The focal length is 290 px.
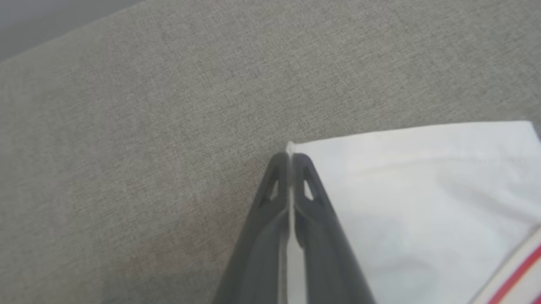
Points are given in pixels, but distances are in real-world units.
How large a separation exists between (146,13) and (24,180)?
0.360ft

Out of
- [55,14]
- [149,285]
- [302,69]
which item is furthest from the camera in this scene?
[55,14]

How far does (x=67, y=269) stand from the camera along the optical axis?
0.142 meters

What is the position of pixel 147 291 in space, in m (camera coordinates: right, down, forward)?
(-0.053, 0.061, 0.139)

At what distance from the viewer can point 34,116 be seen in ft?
0.530

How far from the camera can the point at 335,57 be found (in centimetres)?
16.6

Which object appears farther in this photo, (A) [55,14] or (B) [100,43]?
(A) [55,14]

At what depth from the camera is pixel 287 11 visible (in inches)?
6.93

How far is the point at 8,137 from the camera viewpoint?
15.9 cm

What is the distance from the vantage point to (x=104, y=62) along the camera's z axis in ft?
0.554

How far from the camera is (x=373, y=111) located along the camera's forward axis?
6.19 inches

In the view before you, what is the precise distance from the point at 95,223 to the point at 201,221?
49 millimetres

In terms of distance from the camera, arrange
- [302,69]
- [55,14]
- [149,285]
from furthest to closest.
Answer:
[55,14] > [302,69] > [149,285]

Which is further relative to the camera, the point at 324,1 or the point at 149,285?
the point at 324,1

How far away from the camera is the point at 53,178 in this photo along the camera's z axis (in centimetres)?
15.2

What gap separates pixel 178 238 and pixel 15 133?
104mm

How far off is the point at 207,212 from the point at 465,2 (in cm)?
20.7

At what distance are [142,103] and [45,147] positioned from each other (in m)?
0.051

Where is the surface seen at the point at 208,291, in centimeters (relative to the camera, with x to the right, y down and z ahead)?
(-2.6, 6.1, 13.8)

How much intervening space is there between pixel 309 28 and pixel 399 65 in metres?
0.058

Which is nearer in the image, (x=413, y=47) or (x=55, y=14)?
(x=413, y=47)

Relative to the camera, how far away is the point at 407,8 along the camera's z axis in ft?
0.575

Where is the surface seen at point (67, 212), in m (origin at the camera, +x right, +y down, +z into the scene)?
(-0.095, 0.028, 0.147)
